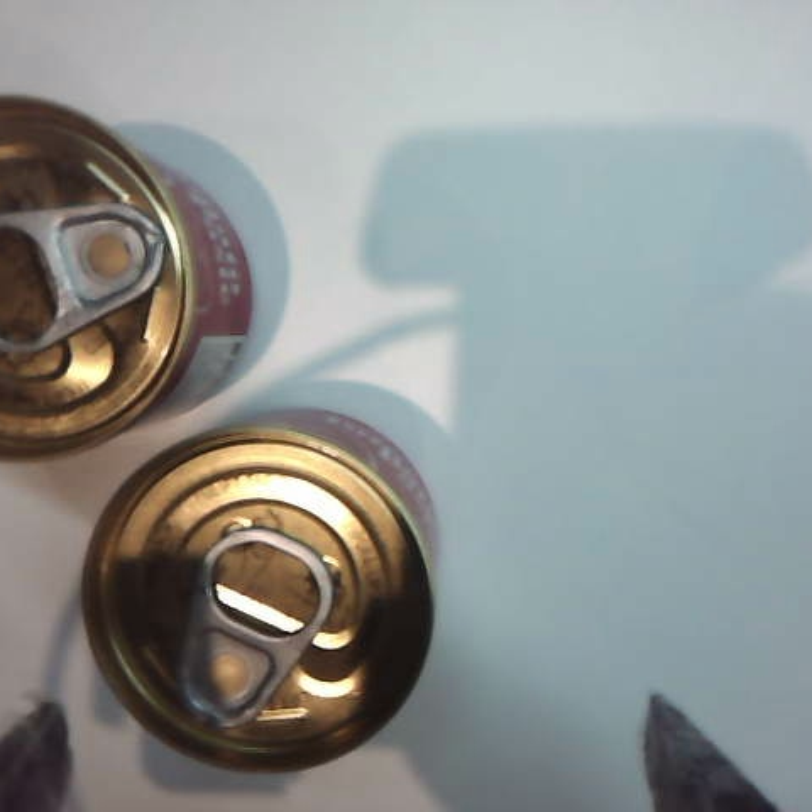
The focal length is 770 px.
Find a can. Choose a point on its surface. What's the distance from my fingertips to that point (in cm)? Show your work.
Where the fingertips would meet: at (357, 703), depth ≈ 9.6 cm
Can: at (65, 278), depth ≈ 11.6 cm
Forward = object depth − fingertip depth = 11.6 − 9.6 = 2.0 cm
Right of the fingertips ≈ -4.6 cm
Down from the fingertips ≈ -5.6 cm
Straight-line distance = √(forward² + right² + down²) = √(2.0² + (-4.6)² + (-5.6)²) = 7.5 cm
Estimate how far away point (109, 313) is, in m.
0.12
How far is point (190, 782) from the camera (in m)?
0.16
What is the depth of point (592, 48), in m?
0.14
